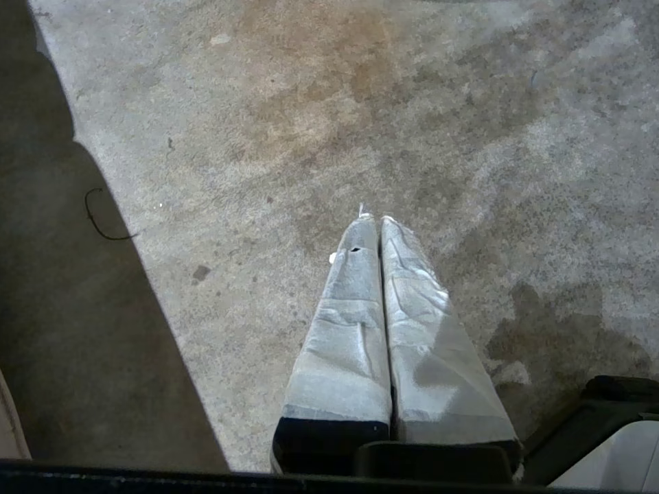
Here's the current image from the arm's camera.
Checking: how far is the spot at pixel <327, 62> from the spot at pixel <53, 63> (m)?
A string stretched from the spot at pixel <327, 62> to the spot at pixel <53, 63> would measure 0.415 meters.
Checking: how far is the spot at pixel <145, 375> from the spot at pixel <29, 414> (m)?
A string stretched from the spot at pixel <145, 375> to the spot at pixel <29, 414> would measure 0.167 meters.
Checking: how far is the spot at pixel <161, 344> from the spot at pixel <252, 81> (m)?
A string stretched from the spot at pixel <161, 344> to the spot at pixel <252, 81> would measure 0.399 meters.
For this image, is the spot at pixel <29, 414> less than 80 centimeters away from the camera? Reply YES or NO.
YES
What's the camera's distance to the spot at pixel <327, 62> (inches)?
Relative to the camera, the spot at pixel <327, 62> sits at a depth of 25.9 inches.
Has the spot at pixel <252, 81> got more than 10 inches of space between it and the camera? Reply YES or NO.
YES
